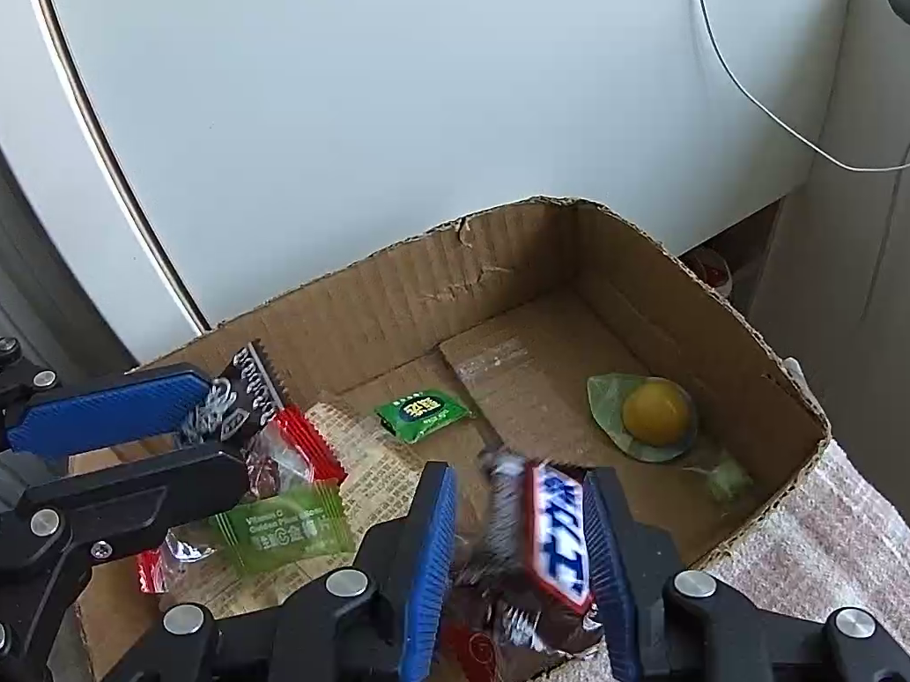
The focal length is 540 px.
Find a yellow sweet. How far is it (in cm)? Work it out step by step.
Pixel: (654, 409)
Endpoints: (622, 412), (691, 412)
Size in the image = 691 − 622 = 69 px
Physical size ≈ 2.9 cm
Depth = focal length × physical size / size in the image = 540 × 2.9 / 69 = 22.7 cm
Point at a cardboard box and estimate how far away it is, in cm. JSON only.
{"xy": [503, 306], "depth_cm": 27.6}
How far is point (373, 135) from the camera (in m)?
0.252
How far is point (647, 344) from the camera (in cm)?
24.9
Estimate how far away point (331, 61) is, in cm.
21.3
